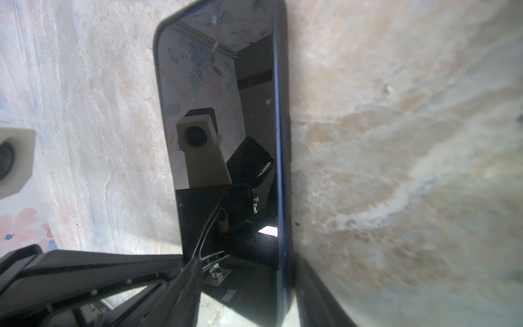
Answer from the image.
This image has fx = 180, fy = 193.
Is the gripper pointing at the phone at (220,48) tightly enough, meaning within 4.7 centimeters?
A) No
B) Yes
A) No
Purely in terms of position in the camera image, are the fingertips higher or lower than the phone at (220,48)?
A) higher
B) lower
B) lower
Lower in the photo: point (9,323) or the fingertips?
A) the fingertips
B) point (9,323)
B) point (9,323)
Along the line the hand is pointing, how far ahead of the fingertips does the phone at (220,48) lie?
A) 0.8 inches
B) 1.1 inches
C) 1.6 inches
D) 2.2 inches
C) 1.6 inches
